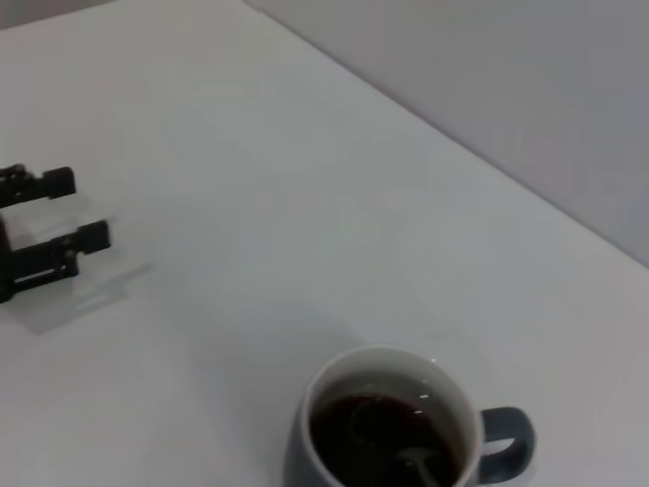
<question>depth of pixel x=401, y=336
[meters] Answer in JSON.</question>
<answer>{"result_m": 0.403}</answer>
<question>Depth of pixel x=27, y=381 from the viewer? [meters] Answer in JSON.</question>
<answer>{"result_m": 0.359}</answer>
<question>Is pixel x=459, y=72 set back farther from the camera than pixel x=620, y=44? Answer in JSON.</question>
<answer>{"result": true}</answer>
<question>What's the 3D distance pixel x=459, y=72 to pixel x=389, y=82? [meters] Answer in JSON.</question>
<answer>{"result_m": 0.090}</answer>
